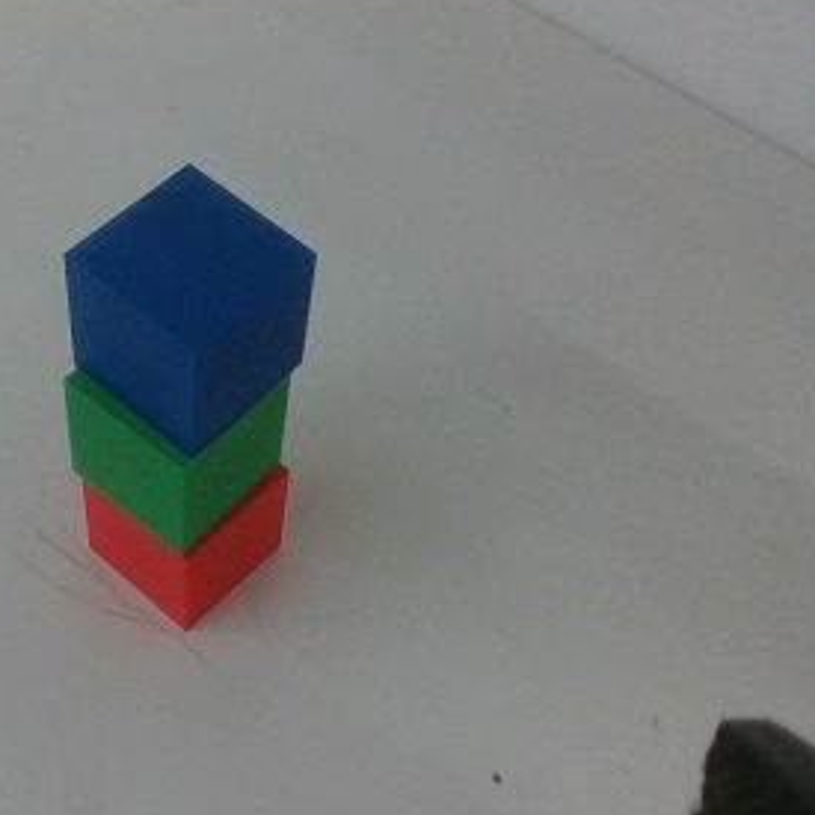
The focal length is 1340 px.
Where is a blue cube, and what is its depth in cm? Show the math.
Pixel: (188, 274)
Edge pixels: (98, 231), (280, 378)
Span in pixels = √((280 - 98)² + (378 - 231)²) = 234 px
Real span ≈ 6.9 cm
Distance from the camera = focal length · real span / span in pixels = 1340 · 6.9 / 234 = 39.5 cm
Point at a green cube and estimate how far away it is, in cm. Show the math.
Pixel: (167, 484)
Edge pixels: (75, 459), (270, 468)
Span in pixels = √((270 - 75)² + (468 - 459)²) = 195 px
Real span ≈ 6.3 cm
Distance from the camera = focal length · real span / span in pixels = 1340 · 6.3 / 195 = 43.3 cm
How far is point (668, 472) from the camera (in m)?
0.516
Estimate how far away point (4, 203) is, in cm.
56.8
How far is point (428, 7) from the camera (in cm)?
64.4
